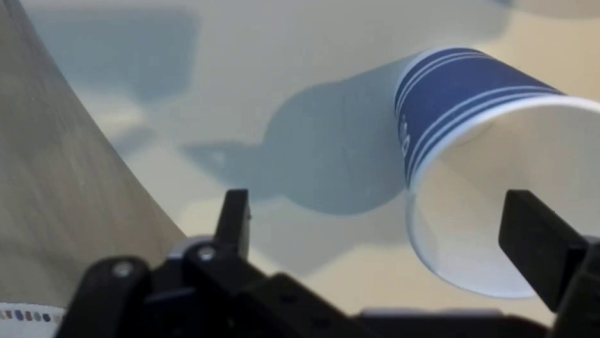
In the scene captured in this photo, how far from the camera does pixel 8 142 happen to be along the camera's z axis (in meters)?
1.15

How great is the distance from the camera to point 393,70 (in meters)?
0.27

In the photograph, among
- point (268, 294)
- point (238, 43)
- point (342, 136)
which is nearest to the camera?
point (268, 294)

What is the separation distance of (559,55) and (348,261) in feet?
0.61

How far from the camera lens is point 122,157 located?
29.0 cm

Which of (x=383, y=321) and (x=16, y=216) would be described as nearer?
(x=383, y=321)

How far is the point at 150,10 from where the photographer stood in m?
0.25

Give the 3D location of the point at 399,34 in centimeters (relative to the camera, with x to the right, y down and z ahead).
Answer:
(5.5, -7.4, 25.8)

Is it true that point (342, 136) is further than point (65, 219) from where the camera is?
No

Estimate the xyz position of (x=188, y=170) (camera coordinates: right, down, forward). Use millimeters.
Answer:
(-71, 1, 297)

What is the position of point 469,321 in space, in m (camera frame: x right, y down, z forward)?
(0.034, 0.031, 0.096)

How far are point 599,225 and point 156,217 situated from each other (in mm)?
1209

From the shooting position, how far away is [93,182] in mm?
1215

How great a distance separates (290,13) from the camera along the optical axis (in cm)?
24.9

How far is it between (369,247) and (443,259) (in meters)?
0.15

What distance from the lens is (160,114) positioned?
0.28 meters

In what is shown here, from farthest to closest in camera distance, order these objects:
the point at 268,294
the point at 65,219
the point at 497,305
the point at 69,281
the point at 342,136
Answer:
the point at 69,281, the point at 65,219, the point at 497,305, the point at 342,136, the point at 268,294

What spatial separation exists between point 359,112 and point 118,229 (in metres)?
1.17

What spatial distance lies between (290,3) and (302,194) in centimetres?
12.2

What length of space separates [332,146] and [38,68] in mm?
1013

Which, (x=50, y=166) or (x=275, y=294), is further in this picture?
(x=50, y=166)

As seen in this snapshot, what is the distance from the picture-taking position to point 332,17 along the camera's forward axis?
25.1cm

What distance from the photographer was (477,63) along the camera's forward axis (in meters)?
0.22
